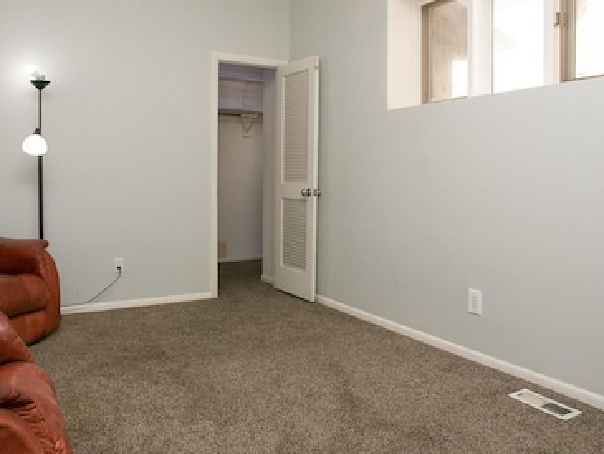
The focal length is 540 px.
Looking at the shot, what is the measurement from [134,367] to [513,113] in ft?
7.69

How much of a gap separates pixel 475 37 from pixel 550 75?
61cm

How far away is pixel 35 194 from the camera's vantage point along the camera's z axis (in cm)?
382

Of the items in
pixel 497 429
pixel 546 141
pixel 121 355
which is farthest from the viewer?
pixel 121 355

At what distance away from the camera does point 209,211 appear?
4.48m

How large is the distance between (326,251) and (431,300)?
118cm

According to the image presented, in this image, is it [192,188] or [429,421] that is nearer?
[429,421]

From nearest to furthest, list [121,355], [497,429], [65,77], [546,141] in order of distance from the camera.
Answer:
[497,429]
[546,141]
[121,355]
[65,77]

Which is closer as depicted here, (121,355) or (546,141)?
(546,141)

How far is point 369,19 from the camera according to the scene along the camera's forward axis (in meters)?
3.70

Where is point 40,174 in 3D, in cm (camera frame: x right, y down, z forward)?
(-182, -36, 373)

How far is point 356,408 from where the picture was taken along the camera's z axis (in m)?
2.33

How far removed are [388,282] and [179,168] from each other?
6.33 feet

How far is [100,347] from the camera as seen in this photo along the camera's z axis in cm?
317

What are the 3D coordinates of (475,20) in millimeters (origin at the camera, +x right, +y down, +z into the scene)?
(1019, -1211, 3131)

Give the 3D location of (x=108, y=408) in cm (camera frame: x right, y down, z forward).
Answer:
(-82, 77, 231)

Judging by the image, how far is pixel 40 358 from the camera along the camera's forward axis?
9.69 feet

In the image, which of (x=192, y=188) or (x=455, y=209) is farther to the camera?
(x=192, y=188)

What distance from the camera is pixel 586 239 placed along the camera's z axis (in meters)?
2.38

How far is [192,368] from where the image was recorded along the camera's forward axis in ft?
9.24

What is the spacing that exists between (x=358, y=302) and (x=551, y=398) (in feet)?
5.37

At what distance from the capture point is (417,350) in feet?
10.3

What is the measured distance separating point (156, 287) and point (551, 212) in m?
2.99
